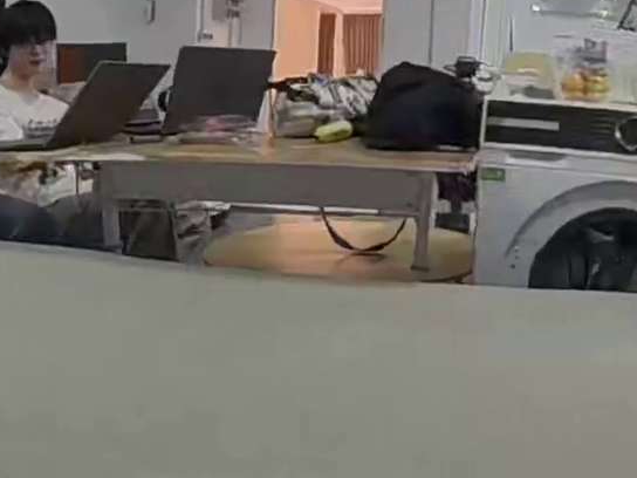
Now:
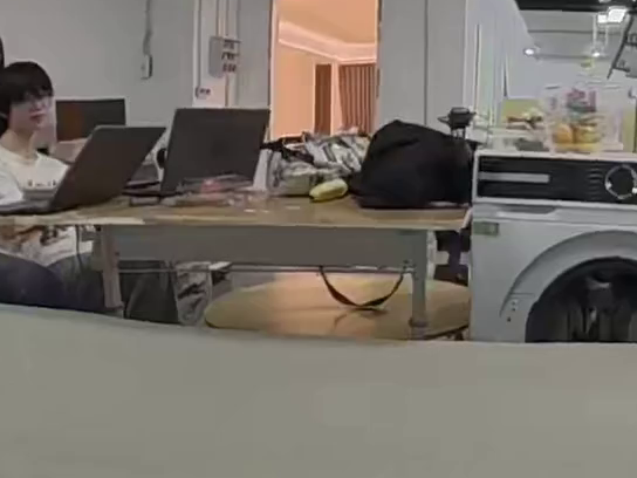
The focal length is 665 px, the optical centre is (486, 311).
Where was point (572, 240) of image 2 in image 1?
[578, 189]
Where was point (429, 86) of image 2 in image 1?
[434, 37]
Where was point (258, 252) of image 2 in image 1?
[259, 193]
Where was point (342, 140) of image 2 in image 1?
[348, 82]
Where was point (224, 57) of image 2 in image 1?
[228, 3]
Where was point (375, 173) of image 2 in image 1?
[381, 115]
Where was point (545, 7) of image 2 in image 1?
out of view
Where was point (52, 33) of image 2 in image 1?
out of view
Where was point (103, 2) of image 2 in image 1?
out of view
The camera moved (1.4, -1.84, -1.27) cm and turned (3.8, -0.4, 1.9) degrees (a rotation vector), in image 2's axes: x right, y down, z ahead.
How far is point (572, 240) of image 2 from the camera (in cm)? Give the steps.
Match in image 1: (578, 189)
Lens distortion: small
Corrected for the turn = (578, 189) rotated by (-3.8, 0.4, -1.9) degrees = (578, 231)
Parallax in y = 231 − 240 = -9 px, too small to triangulate
Depth by eye ≈ 129.1 cm
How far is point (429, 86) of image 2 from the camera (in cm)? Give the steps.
Match in image 1: (434, 37)
Lens distortion: too large to triangulate
Depth by eye ≈ 601.9 cm
